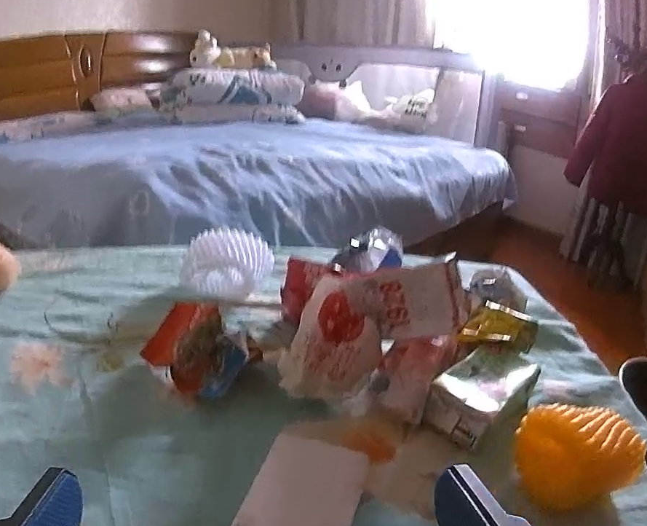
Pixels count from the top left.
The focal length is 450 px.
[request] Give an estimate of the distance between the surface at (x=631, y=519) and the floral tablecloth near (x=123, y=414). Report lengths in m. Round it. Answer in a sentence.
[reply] The actual distance between the surface at (x=631, y=519) and the floral tablecloth near (x=123, y=414) is close to 0.4 m.
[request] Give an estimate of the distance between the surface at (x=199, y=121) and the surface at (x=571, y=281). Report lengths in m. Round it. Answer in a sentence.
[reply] The actual distance between the surface at (x=199, y=121) and the surface at (x=571, y=281) is close to 1.9 m.
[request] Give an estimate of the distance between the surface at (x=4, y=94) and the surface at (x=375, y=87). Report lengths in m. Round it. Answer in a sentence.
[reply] The actual distance between the surface at (x=4, y=94) and the surface at (x=375, y=87) is close to 1.9 m.
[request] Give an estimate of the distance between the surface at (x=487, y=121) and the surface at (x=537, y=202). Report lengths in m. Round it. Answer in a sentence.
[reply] The actual distance between the surface at (x=487, y=121) and the surface at (x=537, y=202) is close to 0.8 m.
